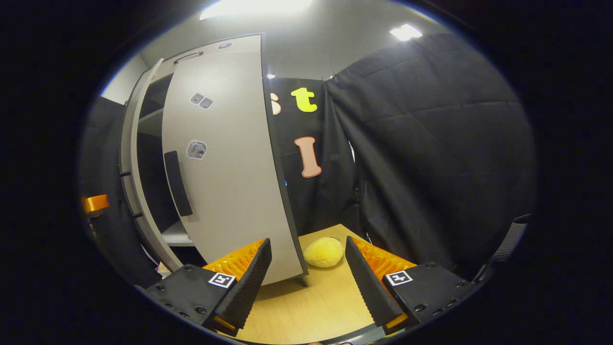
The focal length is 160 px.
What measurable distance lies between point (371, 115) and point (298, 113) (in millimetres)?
524

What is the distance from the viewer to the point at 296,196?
989 millimetres

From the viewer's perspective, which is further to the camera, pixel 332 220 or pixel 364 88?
pixel 332 220

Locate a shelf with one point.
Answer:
(175, 235)

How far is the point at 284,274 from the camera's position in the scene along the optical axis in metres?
0.37

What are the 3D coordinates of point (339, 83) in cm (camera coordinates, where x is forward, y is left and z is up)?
(101.9, -27.2, 86.4)

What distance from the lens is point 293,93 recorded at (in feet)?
3.44

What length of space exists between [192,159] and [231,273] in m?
0.26

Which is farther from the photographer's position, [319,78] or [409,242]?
[319,78]

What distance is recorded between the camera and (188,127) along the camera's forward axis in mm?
217

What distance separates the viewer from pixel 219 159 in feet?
0.88

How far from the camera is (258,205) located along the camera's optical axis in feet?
1.06

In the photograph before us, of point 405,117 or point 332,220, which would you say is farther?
point 332,220

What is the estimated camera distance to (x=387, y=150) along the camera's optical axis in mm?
803

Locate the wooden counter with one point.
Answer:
(316,311)

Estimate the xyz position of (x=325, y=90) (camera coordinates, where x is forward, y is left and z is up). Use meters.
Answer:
(1.173, -0.174, 0.876)

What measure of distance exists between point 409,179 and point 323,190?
614 mm

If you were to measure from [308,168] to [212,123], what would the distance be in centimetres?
82.3

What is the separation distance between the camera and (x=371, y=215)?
992 millimetres

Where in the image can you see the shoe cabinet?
[148, 157]
